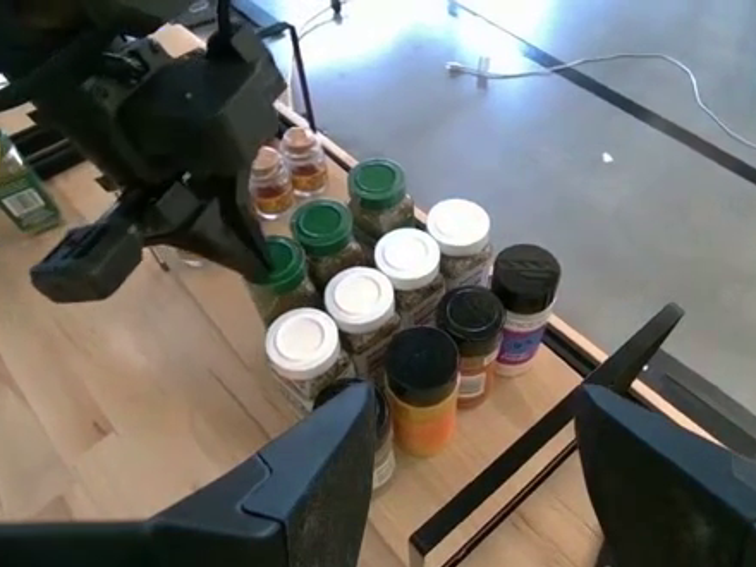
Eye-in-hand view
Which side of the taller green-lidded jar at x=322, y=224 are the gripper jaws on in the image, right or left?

Right.

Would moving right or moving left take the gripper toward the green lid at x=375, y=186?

Left.

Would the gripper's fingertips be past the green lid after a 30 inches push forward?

Yes.

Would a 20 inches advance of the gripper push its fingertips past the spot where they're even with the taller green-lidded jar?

Yes.

